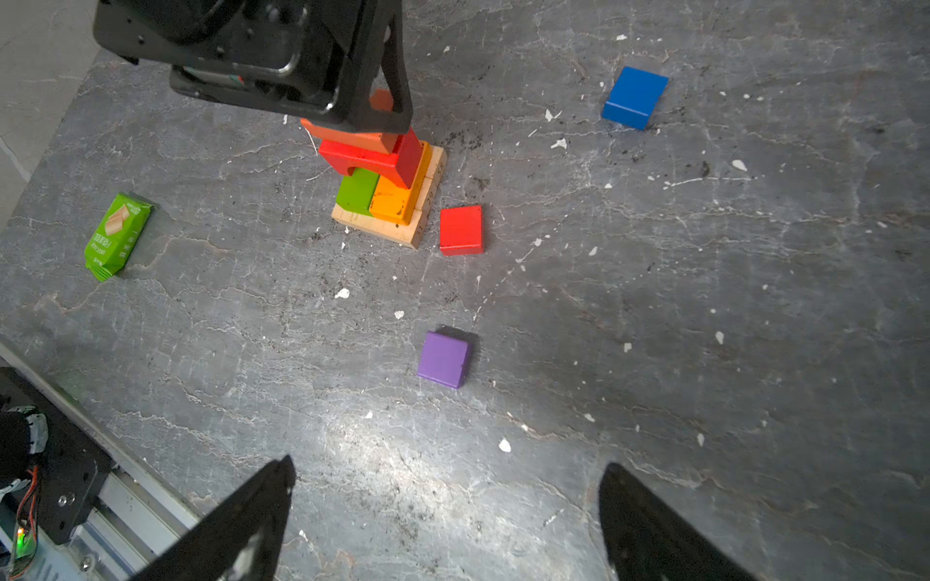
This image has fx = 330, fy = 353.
So in this shot, is the green snack wrapper right or left of the purple cube at [443, 356]?
left

Along the image's horizontal axis, which side of the jaws does the blue cube at [637, 89] fall on?
right

hey, in this photo is the green snack wrapper on the left or right side of the red cube at [460, 221]?
left

Assuming the red cube at [460, 221] stays put, should the blue cube at [637, 89] be carried down or up in the picture to reach it?
down

